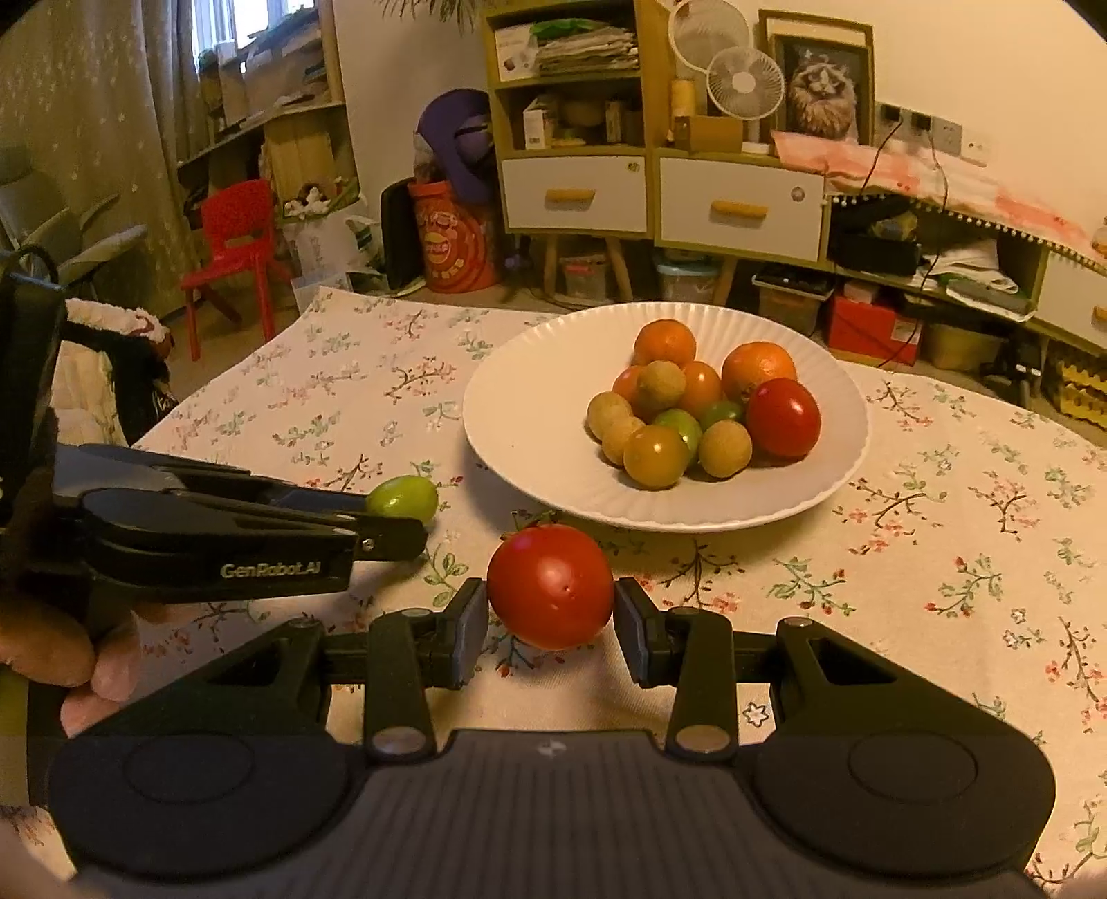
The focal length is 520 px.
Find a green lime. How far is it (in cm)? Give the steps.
Location: (409, 494)
Edges: (372, 490), (438, 503)
Size in the image = √((438 − 372)² + (503 − 490)²) = 67 px
Real size ≈ 3.0 cm
Distance from the camera = focal length × real size / size in the image = 520 × 3.0 / 67 = 23.3 cm
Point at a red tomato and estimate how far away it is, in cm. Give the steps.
Location: (551, 585)
Edges: (522, 530), (579, 643)
Size in the image = √((579 − 522)² + (643 − 530)²) = 127 px
Real size ≈ 3.5 cm
Distance from the camera = focal length × real size / size in the image = 520 × 3.5 / 127 = 14.3 cm
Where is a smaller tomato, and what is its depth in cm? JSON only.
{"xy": [701, 379], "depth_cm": 26.2}
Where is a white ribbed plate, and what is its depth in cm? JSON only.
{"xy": [528, 395], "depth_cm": 28.9}
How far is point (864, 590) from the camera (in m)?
0.189
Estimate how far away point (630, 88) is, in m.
0.962
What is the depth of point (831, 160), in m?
0.795
